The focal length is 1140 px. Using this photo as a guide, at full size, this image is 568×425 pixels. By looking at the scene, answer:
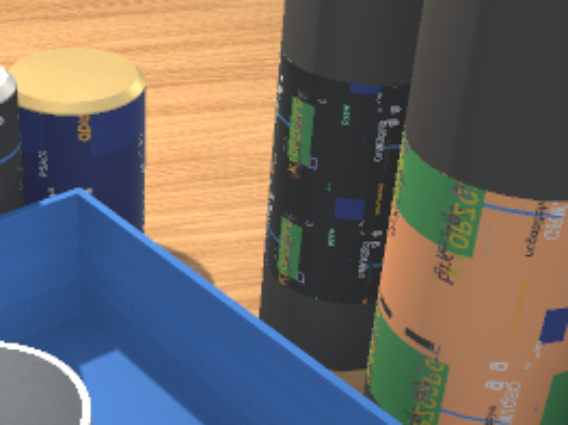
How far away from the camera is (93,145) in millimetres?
553

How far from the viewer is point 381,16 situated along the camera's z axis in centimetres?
46.6

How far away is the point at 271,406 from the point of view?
18.41 inches

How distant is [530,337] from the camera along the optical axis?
1.400 feet
